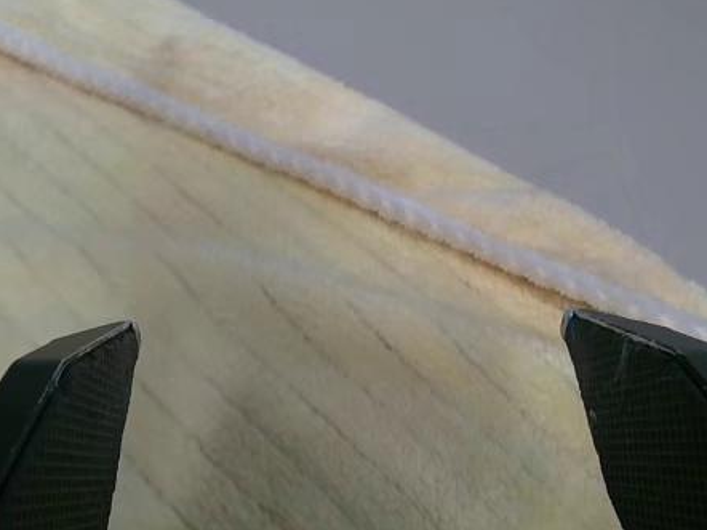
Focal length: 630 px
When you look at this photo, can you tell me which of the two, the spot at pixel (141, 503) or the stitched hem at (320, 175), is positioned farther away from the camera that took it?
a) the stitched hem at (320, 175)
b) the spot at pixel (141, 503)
a
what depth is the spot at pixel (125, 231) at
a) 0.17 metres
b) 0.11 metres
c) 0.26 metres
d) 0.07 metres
a
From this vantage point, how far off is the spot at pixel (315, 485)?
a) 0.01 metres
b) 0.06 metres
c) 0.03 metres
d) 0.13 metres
d
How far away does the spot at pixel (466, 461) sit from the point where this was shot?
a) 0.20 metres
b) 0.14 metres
b
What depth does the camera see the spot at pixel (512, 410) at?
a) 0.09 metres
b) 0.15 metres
b
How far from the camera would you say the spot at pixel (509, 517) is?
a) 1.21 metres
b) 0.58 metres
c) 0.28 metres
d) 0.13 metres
d
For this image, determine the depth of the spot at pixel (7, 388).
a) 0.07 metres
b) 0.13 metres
a
